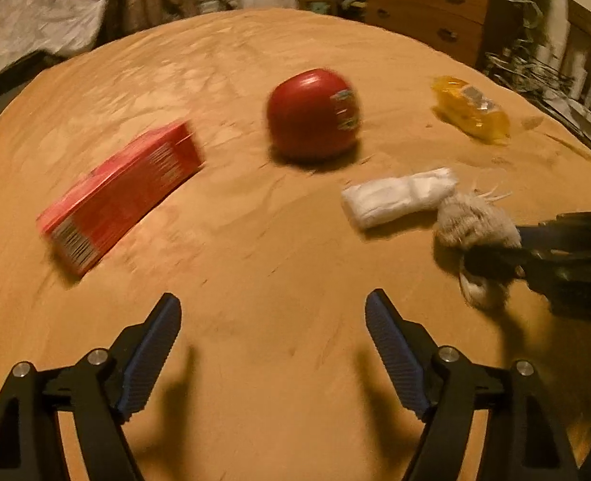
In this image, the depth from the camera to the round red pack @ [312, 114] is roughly 18.6 centimeters.
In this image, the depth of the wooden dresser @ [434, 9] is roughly 88.1 centimeters.
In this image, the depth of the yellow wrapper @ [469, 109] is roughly 24.4 centimeters.
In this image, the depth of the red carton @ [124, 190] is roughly 16.6 centimeters.
